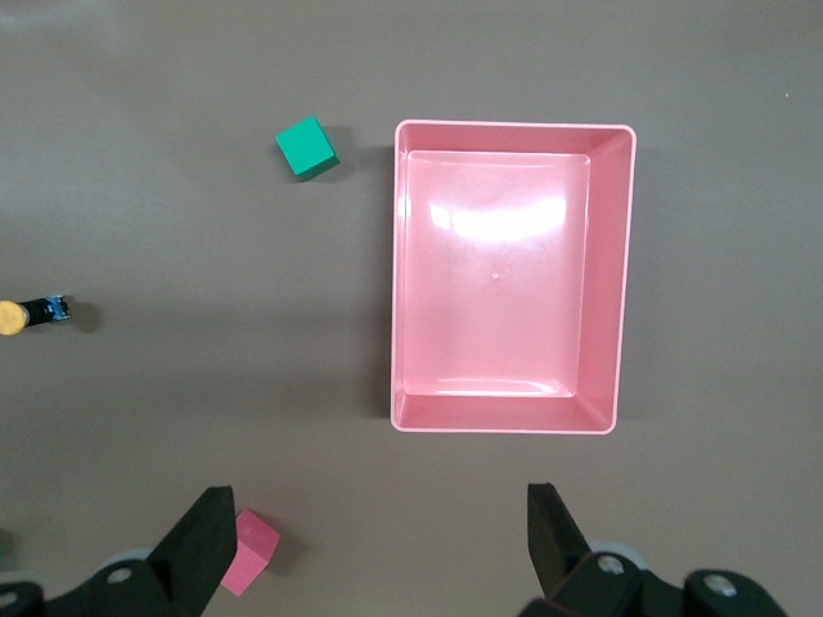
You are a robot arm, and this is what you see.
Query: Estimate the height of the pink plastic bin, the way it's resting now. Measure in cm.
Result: approximately 8.1 cm
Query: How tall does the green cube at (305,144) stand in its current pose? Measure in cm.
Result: approximately 5.2 cm
